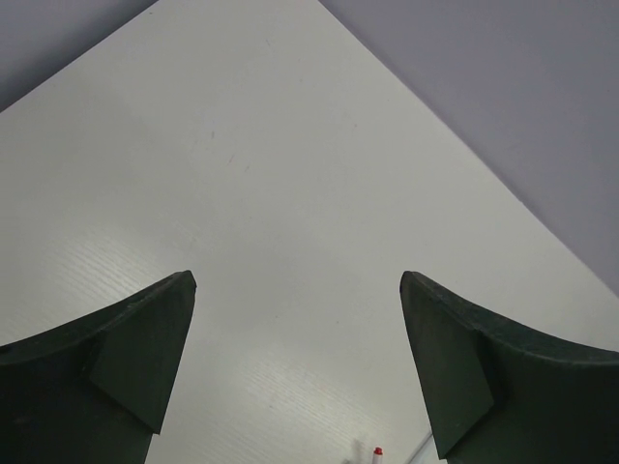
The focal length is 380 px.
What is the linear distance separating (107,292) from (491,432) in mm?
353

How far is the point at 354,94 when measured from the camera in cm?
54.3

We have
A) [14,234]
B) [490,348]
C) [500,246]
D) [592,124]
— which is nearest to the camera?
[490,348]

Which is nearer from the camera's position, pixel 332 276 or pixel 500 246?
pixel 332 276

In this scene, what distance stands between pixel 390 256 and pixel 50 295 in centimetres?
37.5

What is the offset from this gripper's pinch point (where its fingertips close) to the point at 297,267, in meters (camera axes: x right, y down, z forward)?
(-0.011, 0.018, 0.289)

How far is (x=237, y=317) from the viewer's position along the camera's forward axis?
1.295ft

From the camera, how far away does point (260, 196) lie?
441 millimetres

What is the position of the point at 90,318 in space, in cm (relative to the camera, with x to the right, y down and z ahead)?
(-5.7, 2.1, 9.7)

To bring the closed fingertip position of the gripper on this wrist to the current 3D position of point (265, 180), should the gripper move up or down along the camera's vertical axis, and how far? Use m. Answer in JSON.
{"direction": "up", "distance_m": 0.084}

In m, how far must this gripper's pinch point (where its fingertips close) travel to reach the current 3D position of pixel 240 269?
0.270

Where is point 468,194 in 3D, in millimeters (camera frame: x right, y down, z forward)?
(249, -68, 599)

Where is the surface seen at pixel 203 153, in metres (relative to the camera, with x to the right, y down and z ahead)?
(-0.122, -0.094, 0.423)

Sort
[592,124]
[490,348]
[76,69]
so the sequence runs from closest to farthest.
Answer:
[490,348] → [76,69] → [592,124]

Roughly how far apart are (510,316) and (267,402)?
398 millimetres

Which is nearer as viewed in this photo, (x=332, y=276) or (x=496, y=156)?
(x=332, y=276)

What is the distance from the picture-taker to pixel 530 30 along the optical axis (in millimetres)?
458

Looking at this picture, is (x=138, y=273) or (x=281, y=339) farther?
(x=281, y=339)

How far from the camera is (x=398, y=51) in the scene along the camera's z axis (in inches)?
22.36

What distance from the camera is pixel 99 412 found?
0.085m

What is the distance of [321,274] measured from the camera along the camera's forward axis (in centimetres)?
45.1

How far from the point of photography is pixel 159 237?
1.246ft

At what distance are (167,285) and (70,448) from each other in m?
0.057

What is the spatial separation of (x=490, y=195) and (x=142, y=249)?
0.533 meters

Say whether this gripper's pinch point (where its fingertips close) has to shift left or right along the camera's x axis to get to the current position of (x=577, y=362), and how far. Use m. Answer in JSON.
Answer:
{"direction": "right", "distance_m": 0.047}

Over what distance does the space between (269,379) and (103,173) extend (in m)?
0.267

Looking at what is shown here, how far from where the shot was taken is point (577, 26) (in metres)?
0.431
